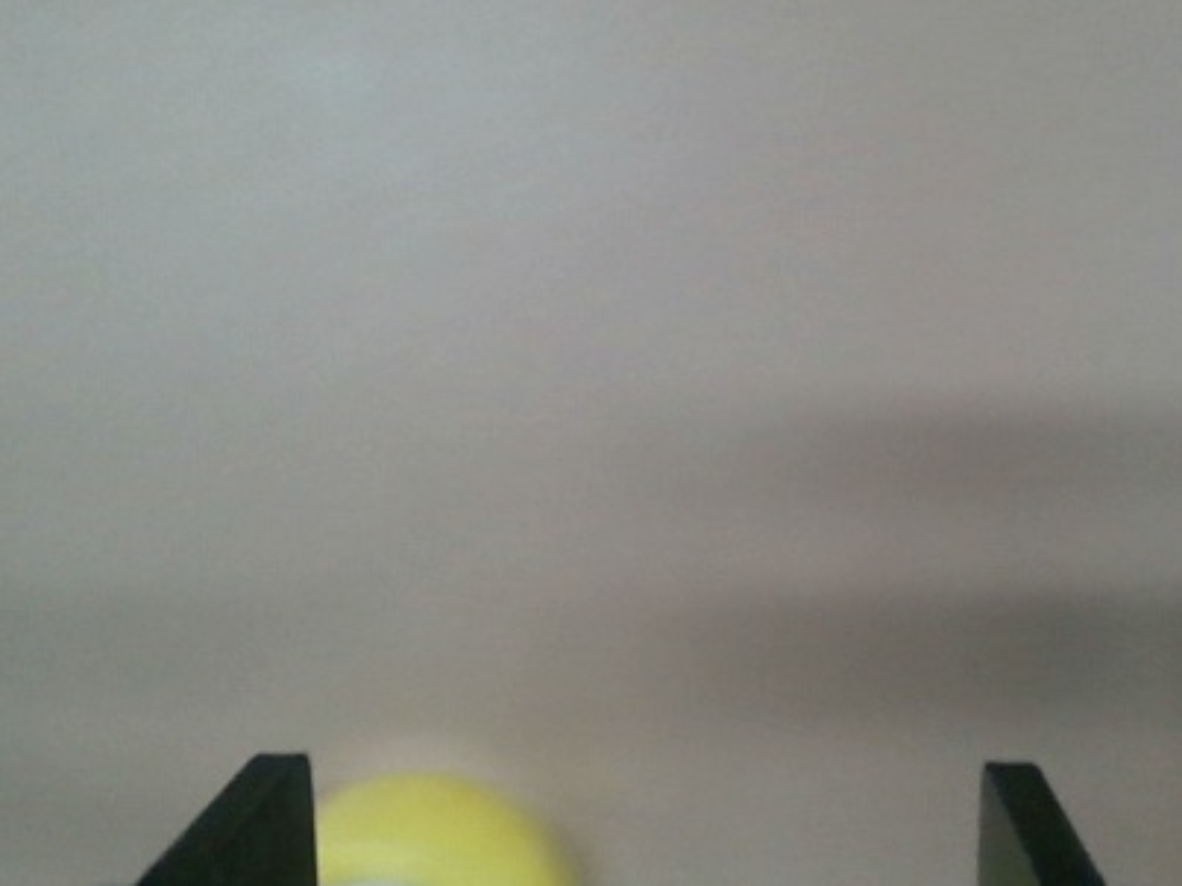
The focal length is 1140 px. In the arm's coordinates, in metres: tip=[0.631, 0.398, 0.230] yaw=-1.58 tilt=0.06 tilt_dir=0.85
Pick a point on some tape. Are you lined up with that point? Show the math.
Tape: pixel (438, 840)
Going straight down, the gripper lands at: (726, 491)
Error right in the picture ≈ -0.104 m
Error up in the picture ≈ -0.123 m
Picture right, in the arm's axes = (cos(yaw), sin(yaw)) = (cos(-1.58), sin(-1.58)) = (-0.009, -1.000)
Picture up, in the arm's axes = (-sin(yaw), cos(yaw)) = (1.000, -0.009)
Move = error right × picture right + error up × picture up = -0.104 × (-0.009, -1.000) + (-0.123) × (1.000, -0.009) = (-0.122, 0.105) m
Target = tip + move = (0.631, 0.398) + (-0.122, 0.105) = (0.509, 0.503) m
Length of the move = √((-0.122)² + 0.105²) = 0.161 m
Lined up (within 0.02 m)? 0.161 ≥ 0.02, so no
